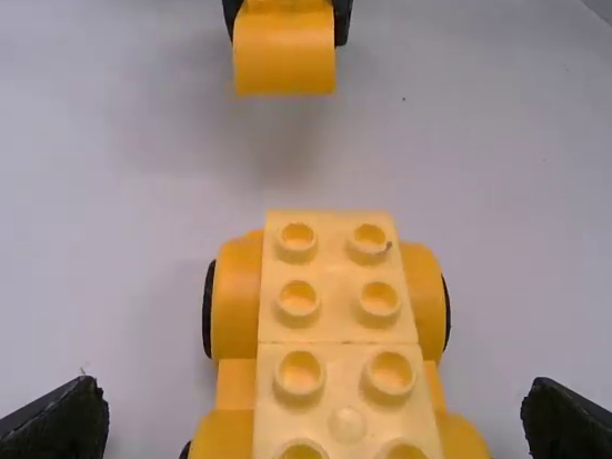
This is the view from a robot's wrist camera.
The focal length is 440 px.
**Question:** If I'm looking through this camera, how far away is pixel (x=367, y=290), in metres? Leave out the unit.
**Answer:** 0.089

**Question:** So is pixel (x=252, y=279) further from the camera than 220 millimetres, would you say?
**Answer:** No

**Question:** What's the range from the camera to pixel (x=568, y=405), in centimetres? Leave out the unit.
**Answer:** 7.7

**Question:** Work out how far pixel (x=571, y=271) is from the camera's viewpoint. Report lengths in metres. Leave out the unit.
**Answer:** 0.152

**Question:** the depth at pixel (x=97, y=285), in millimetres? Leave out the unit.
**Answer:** 136

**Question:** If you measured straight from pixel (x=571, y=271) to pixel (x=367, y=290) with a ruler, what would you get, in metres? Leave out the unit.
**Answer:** 0.103

